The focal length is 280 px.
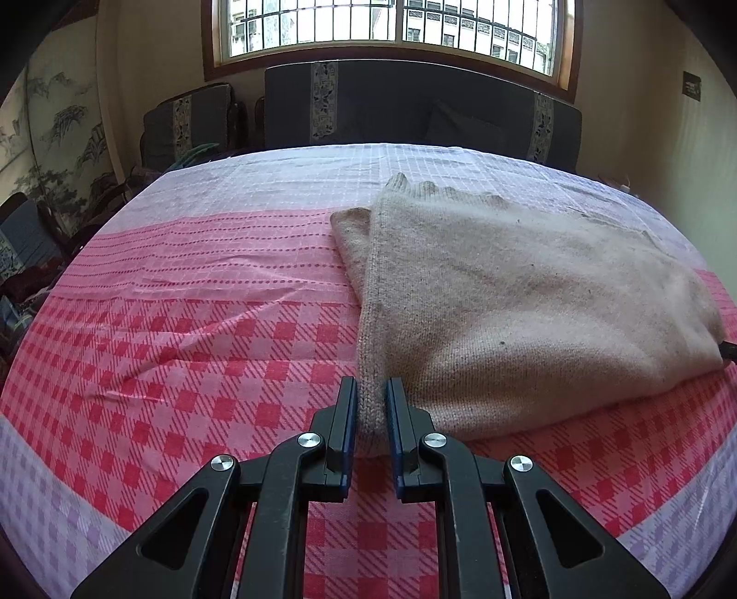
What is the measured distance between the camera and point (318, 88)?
3.110 ft

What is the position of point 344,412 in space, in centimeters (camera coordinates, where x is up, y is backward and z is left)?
(-3.5, -9.5, 0.9)

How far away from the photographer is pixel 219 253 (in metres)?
0.222

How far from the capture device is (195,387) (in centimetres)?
13.7

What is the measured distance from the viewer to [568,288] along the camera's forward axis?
16.0cm

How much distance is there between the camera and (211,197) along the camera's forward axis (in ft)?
1.018

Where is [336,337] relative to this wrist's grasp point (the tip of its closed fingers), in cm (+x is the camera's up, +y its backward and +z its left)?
(1.9, -3.4, 1.9)

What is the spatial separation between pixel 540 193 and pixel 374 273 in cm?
36.2

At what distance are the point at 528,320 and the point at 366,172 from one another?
11.63 inches

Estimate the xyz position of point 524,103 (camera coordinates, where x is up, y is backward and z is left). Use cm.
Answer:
(97.9, -91.2, -73.3)

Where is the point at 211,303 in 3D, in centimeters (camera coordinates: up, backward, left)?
(0.5, -18.1, 11.4)

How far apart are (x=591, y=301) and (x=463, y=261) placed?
0.099 m

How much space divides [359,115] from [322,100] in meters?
0.183

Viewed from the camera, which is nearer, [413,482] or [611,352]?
[413,482]

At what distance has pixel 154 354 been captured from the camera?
146 mm

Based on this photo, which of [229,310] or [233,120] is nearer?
[229,310]

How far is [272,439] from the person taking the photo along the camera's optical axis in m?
0.121

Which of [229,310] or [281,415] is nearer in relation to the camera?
[281,415]

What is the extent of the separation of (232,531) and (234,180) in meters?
0.422

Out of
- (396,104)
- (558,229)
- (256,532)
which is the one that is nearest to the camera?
(256,532)

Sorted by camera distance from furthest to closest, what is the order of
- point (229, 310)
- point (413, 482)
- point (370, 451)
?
point (229, 310) → point (370, 451) → point (413, 482)

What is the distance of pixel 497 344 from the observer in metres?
0.134

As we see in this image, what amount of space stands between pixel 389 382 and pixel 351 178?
0.296 metres

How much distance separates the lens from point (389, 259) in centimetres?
17.3

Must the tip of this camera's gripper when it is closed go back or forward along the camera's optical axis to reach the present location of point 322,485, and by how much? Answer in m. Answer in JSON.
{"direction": "back", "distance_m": 0.065}

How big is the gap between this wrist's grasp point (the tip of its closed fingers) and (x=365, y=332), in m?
0.026

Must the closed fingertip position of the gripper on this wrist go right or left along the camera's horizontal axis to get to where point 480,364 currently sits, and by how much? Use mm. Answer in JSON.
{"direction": "right", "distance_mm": 54}
